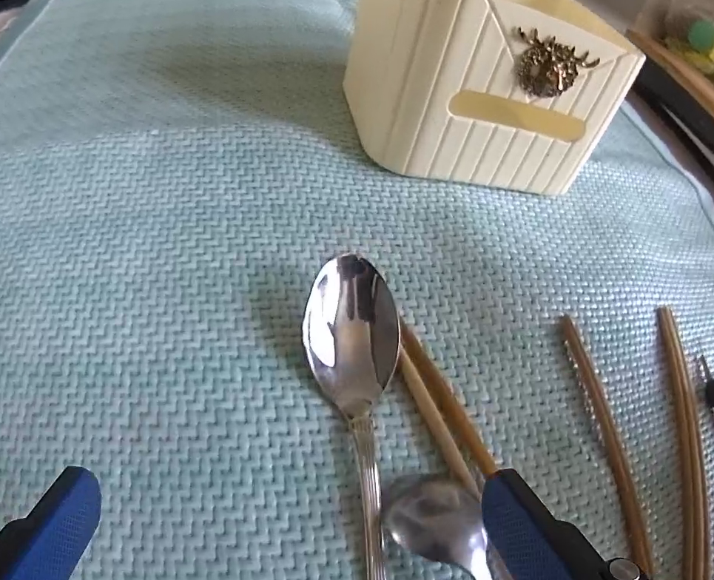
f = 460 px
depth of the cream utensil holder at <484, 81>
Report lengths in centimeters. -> The z-distance from the camera to the cream utensil holder at <484, 81> is 22.1 cm.
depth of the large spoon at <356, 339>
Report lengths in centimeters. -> The z-distance from the camera to the large spoon at <356, 339> is 18.3 cm.
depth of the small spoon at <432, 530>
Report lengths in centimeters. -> The z-distance from the camera to the small spoon at <432, 530> is 15.2 cm.
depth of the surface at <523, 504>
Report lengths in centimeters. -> The z-distance from the camera to the surface at <523, 504> is 9.0 cm.
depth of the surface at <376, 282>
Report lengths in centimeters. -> The z-distance from the camera to the surface at <376, 282> is 19.1 cm.
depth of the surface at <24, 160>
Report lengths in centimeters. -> The z-distance from the camera to the surface at <24, 160> is 22.0 cm.
